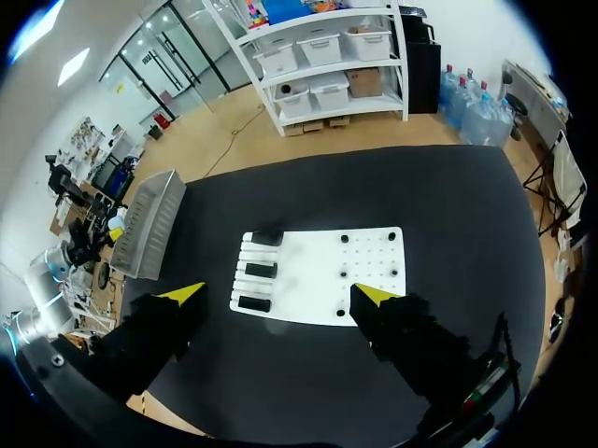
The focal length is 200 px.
> Which is the far one, the spot at pixel (319, 287) or the spot at pixel (397, 161)?
The spot at pixel (397, 161)
> Figure out the depth difference between the spot at pixel (187, 226) and the closer spot at pixel (257, 285)
Use inches. Round it.
6 inches
> Does the spot at pixel (272, 105) fall at a range of less than 100 inches from the camera? Yes or no?
Yes
> Which is nearer to us in this shot, the spot at pixel (290, 237) or the spot at pixel (351, 277)?
The spot at pixel (351, 277)
> Please determine how far apart the spot at pixel (319, 287) and the spot at pixel (397, 161) are. Use inches. Round it.
12 inches
